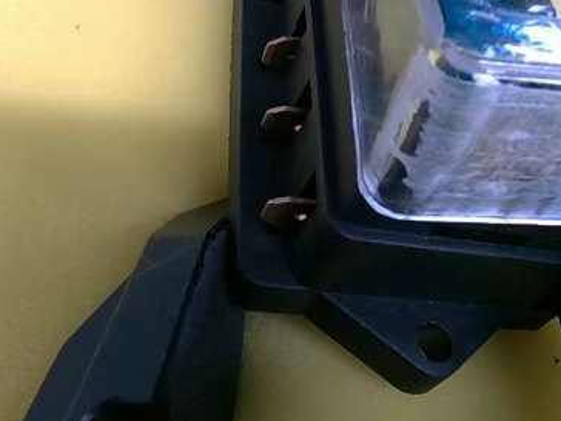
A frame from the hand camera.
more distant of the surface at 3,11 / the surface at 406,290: the surface at 3,11
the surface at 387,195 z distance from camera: 2.7 inches
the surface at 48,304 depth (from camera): 3.5 inches
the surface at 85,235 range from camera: 3.7 inches
